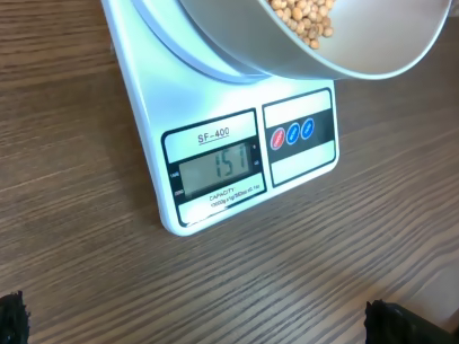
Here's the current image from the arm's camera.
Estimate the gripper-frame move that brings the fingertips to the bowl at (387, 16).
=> Right 4.0 inches; up 2.7 inches; forward 6.1 inches.
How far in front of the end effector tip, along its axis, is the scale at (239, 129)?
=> 5.6 inches.
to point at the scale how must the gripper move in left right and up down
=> Right 0.8 inches; up 0.3 inches.
